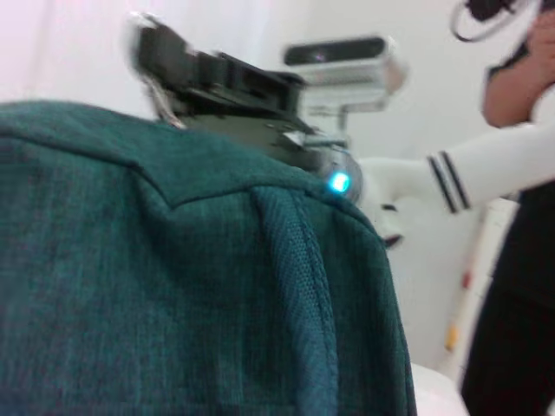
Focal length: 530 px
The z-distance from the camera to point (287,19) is 1287 millimetres.
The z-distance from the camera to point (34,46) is 575 millimetres.
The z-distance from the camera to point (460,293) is 1296 millimetres.
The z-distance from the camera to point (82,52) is 649 millimetres.
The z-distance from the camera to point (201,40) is 922 millimetres.
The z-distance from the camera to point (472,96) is 1382 millimetres.
